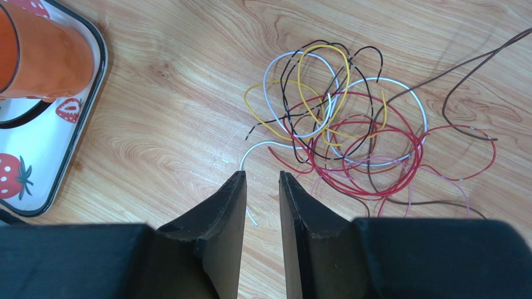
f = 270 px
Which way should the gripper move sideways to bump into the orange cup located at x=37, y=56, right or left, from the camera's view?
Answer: Left
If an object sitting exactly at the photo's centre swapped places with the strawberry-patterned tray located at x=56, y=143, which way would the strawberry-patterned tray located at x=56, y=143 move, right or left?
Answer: Right
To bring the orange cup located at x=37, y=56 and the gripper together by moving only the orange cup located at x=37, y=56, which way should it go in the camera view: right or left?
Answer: Right
